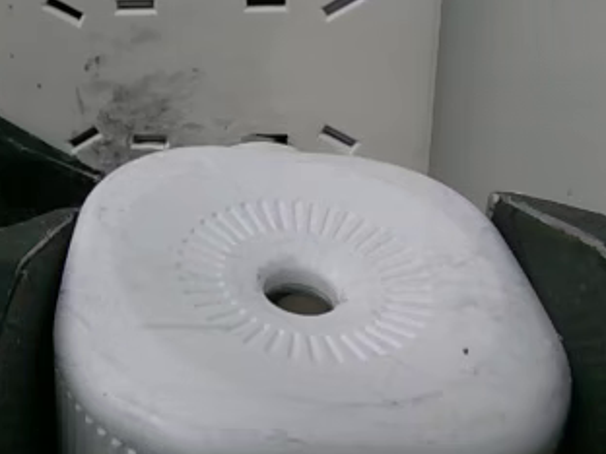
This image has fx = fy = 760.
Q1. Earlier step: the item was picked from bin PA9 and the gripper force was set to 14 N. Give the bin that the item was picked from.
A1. Bin PA9

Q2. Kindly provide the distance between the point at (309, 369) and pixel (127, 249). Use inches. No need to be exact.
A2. 1

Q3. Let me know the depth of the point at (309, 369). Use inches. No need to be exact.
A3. 3

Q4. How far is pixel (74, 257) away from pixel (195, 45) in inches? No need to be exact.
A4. 2

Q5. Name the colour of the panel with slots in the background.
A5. Light grey

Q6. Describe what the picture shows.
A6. A white, rounded plastic object with a round hole ringed by radiating ridges sits between dark gripper fingers, in front of a smudged pale panel with slots.

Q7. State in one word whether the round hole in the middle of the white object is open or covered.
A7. Open

